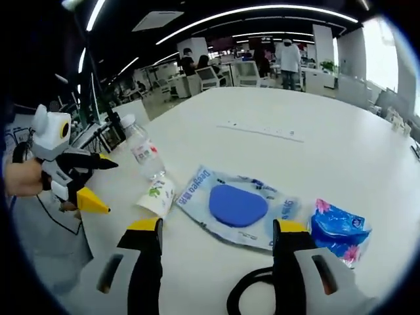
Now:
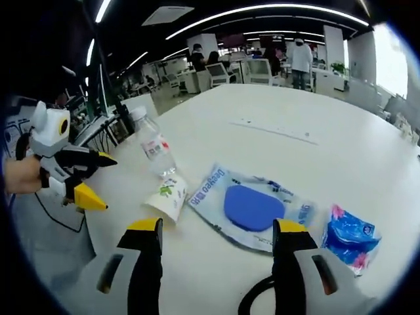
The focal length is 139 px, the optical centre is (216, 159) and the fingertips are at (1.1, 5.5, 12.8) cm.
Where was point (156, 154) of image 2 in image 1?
[145, 158]
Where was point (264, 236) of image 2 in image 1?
[248, 231]
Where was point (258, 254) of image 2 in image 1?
[242, 249]
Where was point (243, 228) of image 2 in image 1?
[228, 224]
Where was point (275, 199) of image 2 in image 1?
[259, 196]
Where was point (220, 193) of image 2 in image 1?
[206, 192]
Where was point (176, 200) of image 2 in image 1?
[164, 200]
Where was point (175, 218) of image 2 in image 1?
[164, 217]
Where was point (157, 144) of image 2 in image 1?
[146, 148]
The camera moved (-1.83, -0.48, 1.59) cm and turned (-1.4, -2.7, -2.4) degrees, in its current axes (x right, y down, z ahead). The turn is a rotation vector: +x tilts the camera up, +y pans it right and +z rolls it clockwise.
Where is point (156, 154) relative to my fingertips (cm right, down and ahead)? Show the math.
Same point in image 1: (145, 158)
Lens distortion: small
With the camera's turn undone = (145, 158) rotated by (1.4, 2.7, 2.4) degrees = (153, 152)
Parallax in x = 153 - 156 = -3 px, too small to triangulate
Depth by eye ≈ 27.5 cm
Right of the camera ≈ -12.7 cm
Down from the camera ≈ -1.1 cm
From the fingertips = (right, down, depth) - fingertips = (-12.7, -1.1, 27.5) - (1.1, 5.5, 12.8) = (-13.8, -6.6, 14.7) cm
Between the fingers? no
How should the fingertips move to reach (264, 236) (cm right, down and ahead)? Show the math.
Same point in image 1: (248, 231)
Lens distortion: too large to triangulate
Depth by eye ≈ 17.7 cm
Right of the camera ≈ 7.2 cm
Down from the camera ≈ 11.6 cm
From the fingertips = (right, down, depth) - fingertips = (7.2, 11.6, 17.7) - (1.1, 5.5, 12.8) = (6.1, 6.1, 4.9) cm
Between the fingers? no
